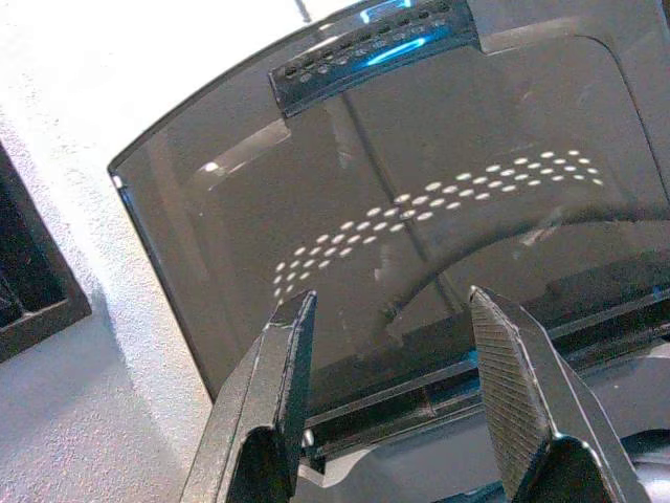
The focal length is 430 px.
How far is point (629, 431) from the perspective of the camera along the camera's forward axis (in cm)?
33.9

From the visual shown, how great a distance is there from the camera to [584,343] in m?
0.341

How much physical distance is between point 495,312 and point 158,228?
31.0 centimetres

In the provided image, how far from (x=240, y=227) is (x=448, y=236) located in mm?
169

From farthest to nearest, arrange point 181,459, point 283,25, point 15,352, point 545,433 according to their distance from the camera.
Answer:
point 181,459 > point 283,25 > point 15,352 > point 545,433

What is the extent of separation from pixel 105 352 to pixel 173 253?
0.238 m

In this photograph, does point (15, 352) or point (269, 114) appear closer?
point (269, 114)

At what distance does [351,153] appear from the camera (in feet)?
1.072

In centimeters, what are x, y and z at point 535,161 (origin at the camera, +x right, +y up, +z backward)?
(15.6, 6.9, -33.2)

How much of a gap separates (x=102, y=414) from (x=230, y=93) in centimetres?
37.1

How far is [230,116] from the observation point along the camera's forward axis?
0.322m

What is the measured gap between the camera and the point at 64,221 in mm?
494

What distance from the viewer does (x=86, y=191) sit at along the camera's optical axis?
494 millimetres

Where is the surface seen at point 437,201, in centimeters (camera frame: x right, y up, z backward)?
(8.0, 3.8, -34.0)

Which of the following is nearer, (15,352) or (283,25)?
(15,352)

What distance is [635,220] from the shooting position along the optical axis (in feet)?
1.111

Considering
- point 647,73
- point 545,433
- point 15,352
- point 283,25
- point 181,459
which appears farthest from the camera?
point 181,459

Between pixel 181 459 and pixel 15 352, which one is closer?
pixel 15 352

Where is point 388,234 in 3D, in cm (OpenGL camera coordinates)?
(4.2, 1.3, -34.5)

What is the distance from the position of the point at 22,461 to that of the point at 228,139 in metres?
0.316

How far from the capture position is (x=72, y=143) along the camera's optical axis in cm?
48.3

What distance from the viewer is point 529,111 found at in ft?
1.055

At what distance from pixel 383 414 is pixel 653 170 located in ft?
0.960
